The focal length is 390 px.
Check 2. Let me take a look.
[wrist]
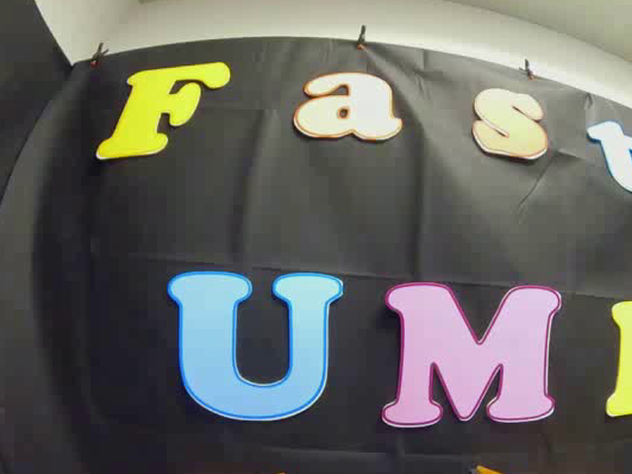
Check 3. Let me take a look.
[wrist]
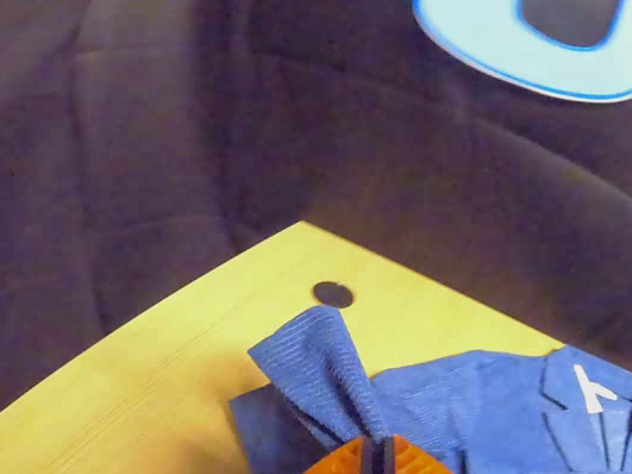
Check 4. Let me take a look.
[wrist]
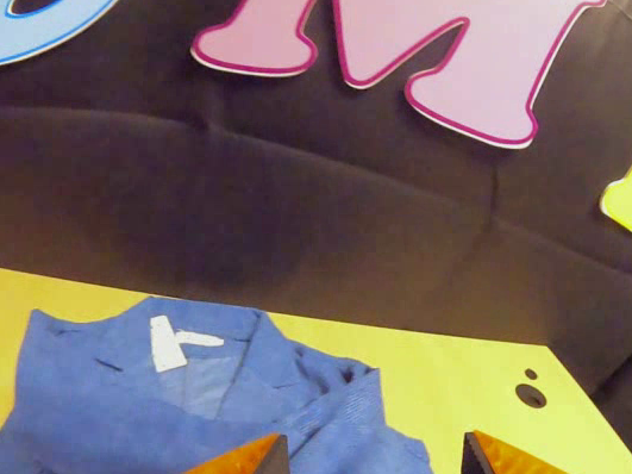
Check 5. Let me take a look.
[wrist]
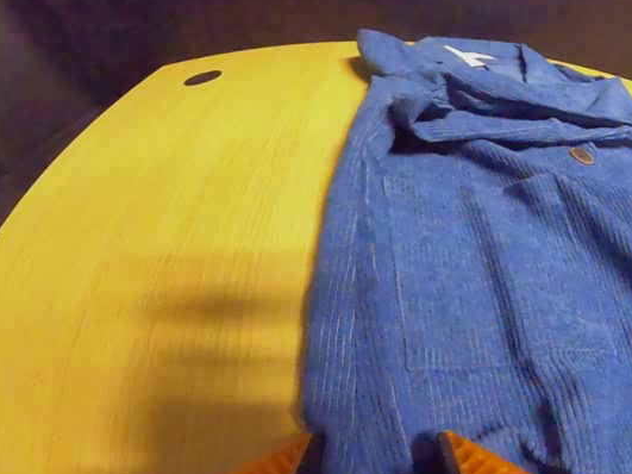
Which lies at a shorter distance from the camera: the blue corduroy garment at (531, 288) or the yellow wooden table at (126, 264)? The blue corduroy garment.
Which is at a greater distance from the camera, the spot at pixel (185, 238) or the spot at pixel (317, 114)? The spot at pixel (317, 114).
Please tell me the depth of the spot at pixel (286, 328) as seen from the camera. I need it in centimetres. 16.9 centimetres.
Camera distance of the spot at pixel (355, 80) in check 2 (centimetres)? 76.7 centimetres.
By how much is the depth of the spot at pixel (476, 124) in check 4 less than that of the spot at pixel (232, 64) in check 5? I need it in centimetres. 12.1 centimetres.
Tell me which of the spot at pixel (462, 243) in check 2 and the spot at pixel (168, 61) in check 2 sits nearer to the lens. The spot at pixel (462, 243) in check 2.
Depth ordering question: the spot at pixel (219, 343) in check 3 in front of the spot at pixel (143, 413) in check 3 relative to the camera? No.
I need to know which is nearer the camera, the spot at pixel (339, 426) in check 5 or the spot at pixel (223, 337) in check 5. The spot at pixel (339, 426) in check 5.
